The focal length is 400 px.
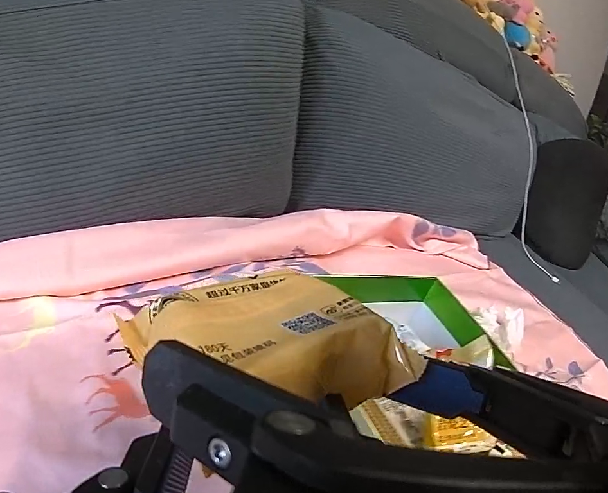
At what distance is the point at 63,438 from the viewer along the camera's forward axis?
0.724ft

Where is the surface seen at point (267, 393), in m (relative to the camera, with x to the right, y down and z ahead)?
(-0.006, 0.024, 0.060)

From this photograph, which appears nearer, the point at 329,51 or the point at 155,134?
the point at 155,134

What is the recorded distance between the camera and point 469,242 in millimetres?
696

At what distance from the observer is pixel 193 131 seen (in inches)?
16.86

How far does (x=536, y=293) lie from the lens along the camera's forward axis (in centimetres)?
66.8

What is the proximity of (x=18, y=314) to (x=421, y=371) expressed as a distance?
370mm

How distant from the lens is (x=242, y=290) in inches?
4.87

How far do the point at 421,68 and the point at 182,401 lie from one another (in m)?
0.670

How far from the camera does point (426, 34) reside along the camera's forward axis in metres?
0.712

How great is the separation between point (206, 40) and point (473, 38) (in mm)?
692

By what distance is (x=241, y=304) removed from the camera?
118 mm

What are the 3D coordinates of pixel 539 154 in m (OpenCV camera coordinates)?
(0.618, -0.262, 0.887)

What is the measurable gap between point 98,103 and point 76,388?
28.6cm

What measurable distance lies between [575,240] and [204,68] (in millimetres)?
994

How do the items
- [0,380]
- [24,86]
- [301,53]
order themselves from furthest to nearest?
1. [301,53]
2. [24,86]
3. [0,380]

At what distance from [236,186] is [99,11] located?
0.283 m

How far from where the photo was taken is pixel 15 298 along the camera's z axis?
318 mm

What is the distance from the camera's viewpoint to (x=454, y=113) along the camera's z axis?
2.121ft

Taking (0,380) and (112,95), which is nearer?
(0,380)

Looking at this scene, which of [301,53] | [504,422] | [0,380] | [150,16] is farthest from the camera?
[301,53]

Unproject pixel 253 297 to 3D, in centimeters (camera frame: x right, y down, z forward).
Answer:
(-1.6, 1.6, 12.2)

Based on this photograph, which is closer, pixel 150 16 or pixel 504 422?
pixel 504 422
